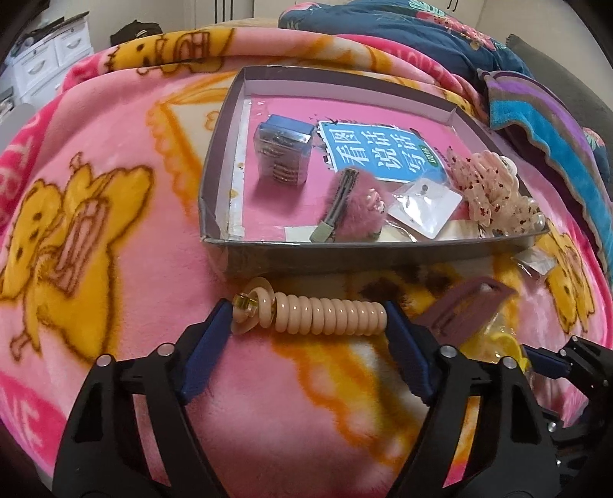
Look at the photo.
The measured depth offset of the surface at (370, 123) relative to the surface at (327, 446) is fifteen centimetres.
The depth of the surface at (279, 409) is nine centimetres.
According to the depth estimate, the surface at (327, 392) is ten centimetres from the camera.
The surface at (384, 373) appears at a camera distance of eleven centimetres.
